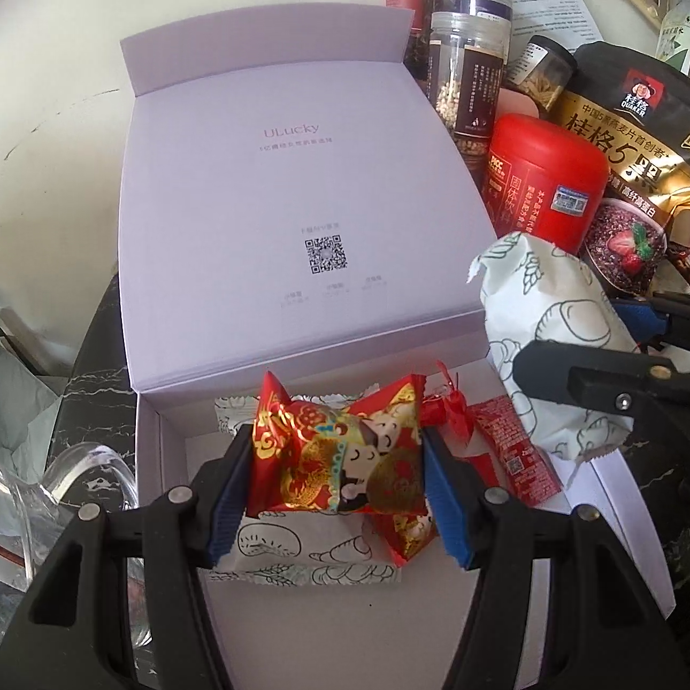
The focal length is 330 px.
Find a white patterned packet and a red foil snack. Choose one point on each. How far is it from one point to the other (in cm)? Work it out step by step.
White patterned packet: pixel (538, 293), depth ≈ 8.7 cm
Red foil snack: pixel (318, 457), depth ≈ 9.6 cm
Offset in the image plane ≈ 8.4 cm
Depth offset = 9.6 - 8.7 = 0.9 cm
Distance = √(offset in the image plane² + depth offset²) = √(8.4² + 0.9²) = 8.4 cm
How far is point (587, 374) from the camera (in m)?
0.072
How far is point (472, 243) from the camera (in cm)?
17.8
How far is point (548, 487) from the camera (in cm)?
15.2
